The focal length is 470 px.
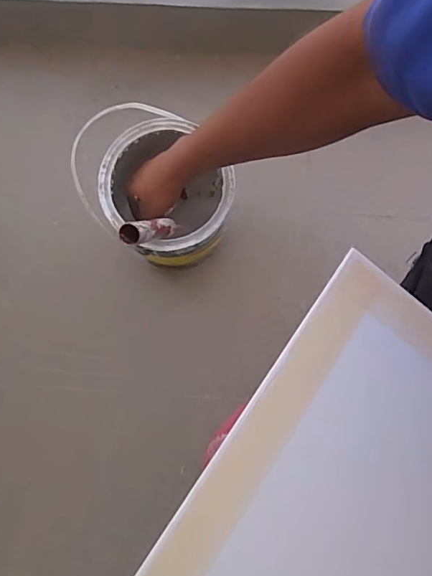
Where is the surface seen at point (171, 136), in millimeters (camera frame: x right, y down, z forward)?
(-57, -191, 578)

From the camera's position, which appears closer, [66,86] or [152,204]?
[152,204]

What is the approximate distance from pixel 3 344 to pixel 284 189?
0.52 meters

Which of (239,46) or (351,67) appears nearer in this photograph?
(351,67)

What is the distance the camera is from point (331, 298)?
0.26 meters

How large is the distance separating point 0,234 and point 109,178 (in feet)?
0.89

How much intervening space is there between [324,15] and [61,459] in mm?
767

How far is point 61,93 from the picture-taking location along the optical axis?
73.5cm

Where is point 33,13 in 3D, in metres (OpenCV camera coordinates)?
(-0.284, -0.427, 0.692)

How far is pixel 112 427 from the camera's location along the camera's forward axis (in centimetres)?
71.4

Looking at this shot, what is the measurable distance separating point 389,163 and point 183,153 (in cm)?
40.4

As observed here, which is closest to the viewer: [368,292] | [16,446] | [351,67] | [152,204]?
[368,292]

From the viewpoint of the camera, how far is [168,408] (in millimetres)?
730

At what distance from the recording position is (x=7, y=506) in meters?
0.70

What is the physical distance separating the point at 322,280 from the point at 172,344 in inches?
10.36

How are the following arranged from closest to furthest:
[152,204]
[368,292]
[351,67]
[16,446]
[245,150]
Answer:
[368,292]
[351,67]
[245,150]
[152,204]
[16,446]

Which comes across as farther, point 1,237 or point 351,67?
point 1,237

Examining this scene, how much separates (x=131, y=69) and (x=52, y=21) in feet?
0.46

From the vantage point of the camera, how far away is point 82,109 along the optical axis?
738 millimetres

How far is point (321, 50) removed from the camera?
0.35m

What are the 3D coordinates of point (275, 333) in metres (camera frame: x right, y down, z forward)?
(0.092, 0.070, 0.742)

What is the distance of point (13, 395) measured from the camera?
2.384ft

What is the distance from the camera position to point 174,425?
724 millimetres
